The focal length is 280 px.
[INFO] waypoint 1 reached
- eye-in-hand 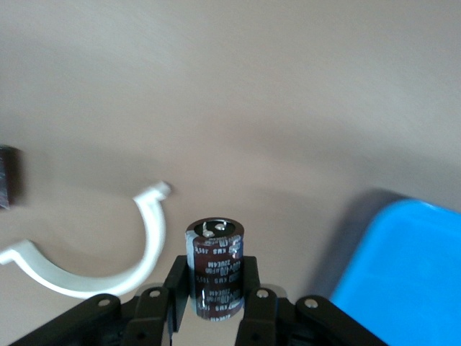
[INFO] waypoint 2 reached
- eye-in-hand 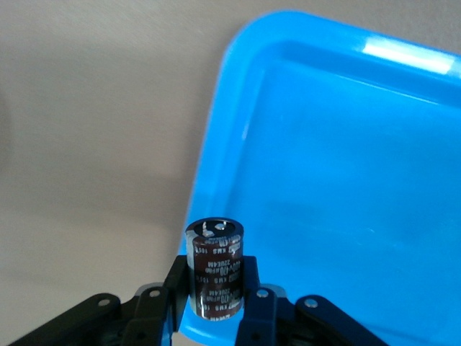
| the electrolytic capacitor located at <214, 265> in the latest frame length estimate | 0.05 metres |
